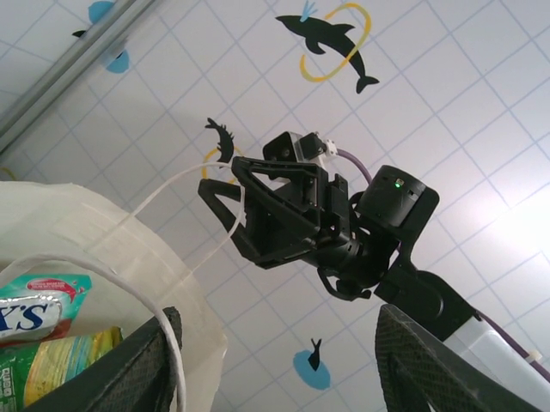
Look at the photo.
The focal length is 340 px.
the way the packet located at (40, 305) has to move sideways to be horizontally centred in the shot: right.
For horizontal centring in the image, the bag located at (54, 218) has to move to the right.
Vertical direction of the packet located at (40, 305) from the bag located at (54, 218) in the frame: down
